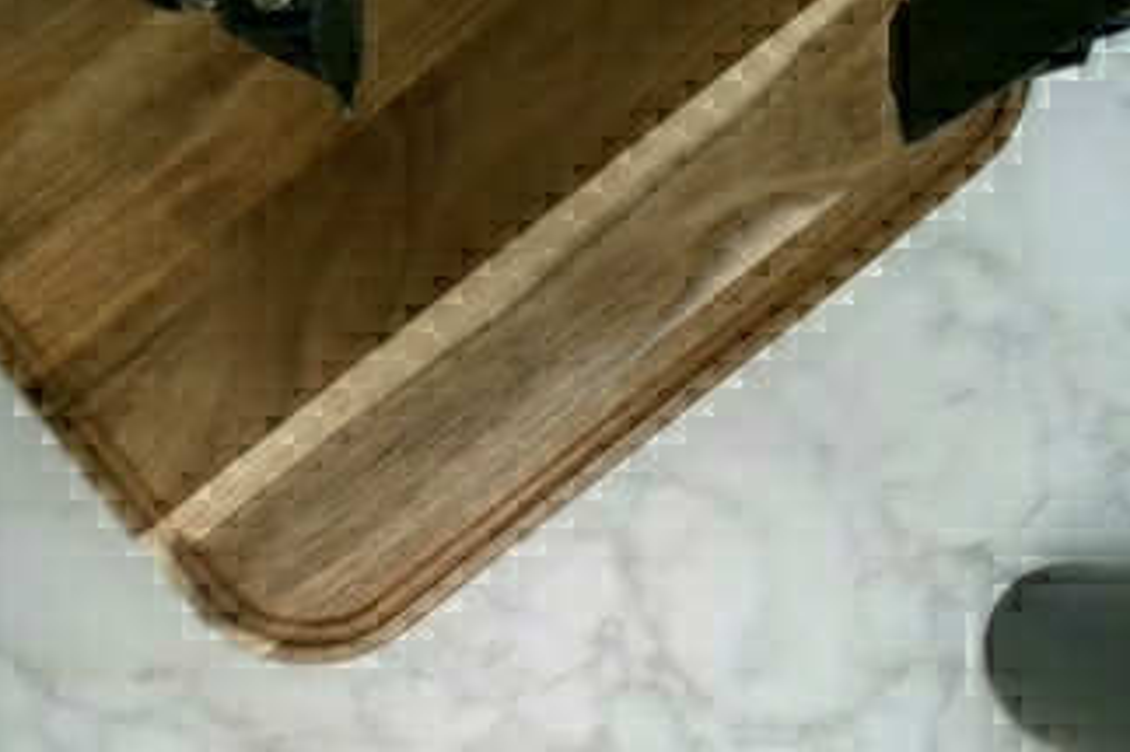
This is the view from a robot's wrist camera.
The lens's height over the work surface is 420 millimetres.
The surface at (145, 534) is 15 millimetres above the work surface.
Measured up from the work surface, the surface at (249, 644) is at 15 millimetres.
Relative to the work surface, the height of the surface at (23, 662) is 0 millimetres.
